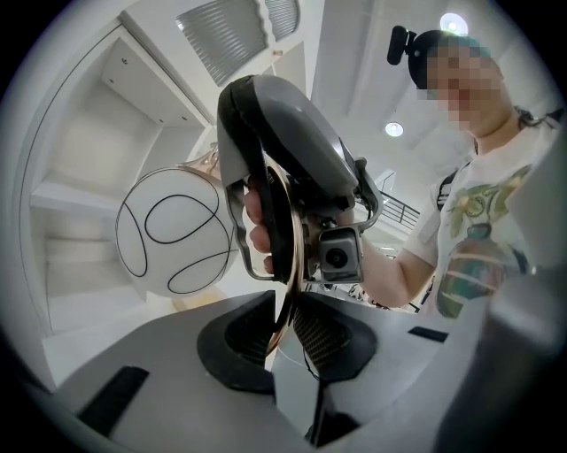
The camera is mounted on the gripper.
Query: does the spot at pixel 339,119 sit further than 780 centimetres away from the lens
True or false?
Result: False
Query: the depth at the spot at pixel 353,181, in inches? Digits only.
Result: 3.5
